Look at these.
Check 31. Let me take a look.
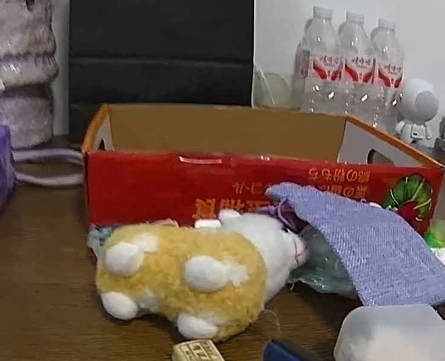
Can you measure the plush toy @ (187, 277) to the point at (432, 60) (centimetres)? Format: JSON {"result_cm": 79.2}
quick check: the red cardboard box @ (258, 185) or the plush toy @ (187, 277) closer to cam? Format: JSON {"result": "plush toy"}
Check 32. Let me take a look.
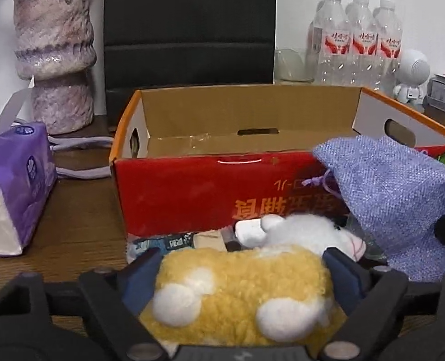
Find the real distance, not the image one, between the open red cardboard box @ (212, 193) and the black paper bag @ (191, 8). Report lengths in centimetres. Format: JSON {"result_cm": 33.1}
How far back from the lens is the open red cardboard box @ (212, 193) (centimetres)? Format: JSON {"result_cm": 24.6}
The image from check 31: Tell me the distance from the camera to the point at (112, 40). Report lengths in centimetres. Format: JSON {"result_cm": 58.2}
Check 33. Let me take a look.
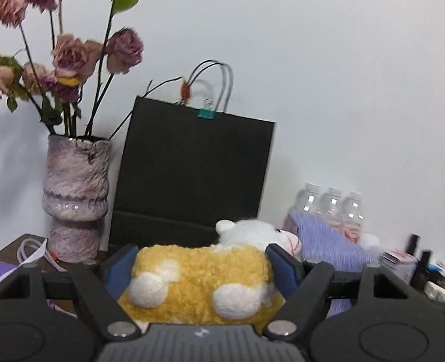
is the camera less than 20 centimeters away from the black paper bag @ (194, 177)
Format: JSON {"result": false}
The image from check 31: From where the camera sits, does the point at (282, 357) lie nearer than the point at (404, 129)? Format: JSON {"result": true}
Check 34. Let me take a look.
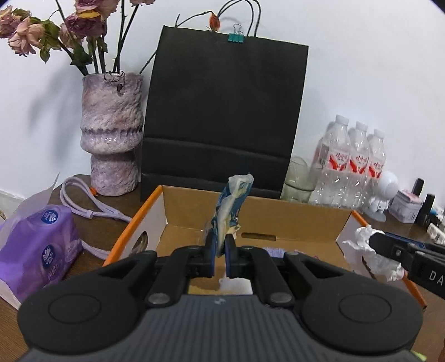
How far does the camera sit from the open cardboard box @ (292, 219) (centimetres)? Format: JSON {"result_cm": 32.6}
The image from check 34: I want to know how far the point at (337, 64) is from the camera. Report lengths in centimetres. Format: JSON {"result_cm": 37.2}
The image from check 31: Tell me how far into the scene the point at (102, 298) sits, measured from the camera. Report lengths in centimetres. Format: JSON {"result_cm": 25.4}
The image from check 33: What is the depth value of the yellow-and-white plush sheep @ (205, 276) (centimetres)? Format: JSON {"result_cm": 12.7}
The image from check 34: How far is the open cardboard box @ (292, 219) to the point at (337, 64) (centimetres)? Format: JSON {"result_cm": 38.2}
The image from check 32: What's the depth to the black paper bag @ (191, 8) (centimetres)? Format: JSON {"result_cm": 44.7}
